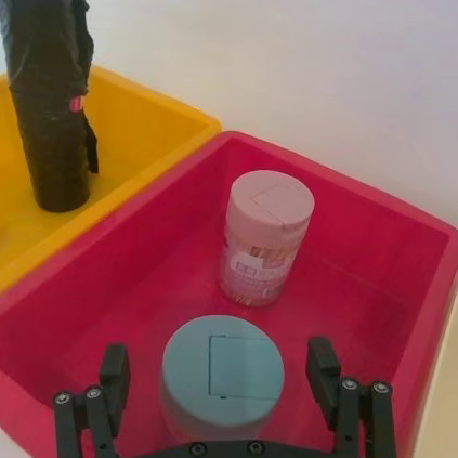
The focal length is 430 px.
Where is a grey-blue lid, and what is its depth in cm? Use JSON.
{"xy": [222, 363], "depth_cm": 16.8}
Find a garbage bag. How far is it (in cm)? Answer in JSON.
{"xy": [49, 42], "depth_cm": 23.7}
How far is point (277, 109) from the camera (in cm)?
38.0
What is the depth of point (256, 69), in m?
0.370
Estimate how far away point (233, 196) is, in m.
0.243
